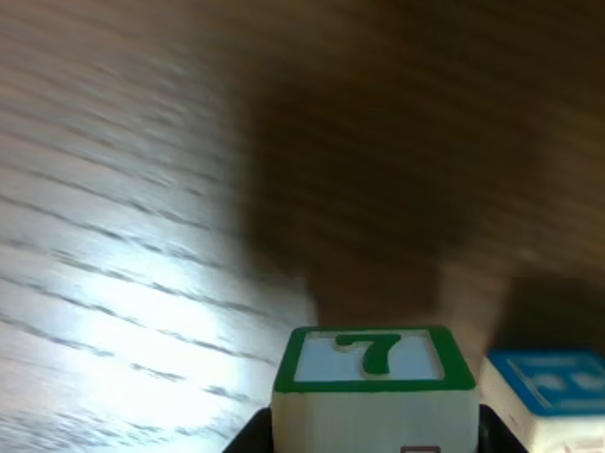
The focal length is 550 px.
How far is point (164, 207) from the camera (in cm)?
11.6
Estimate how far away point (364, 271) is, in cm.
12.6
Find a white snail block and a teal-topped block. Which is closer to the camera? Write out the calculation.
White snail block: at (577, 411), depth ≈ 11.1 cm
Teal-topped block: at (403, 359), depth ≈ 9.0 cm
Depths: 9.0 < 11.1
Closer to the camera: teal-topped block
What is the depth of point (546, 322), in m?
0.14
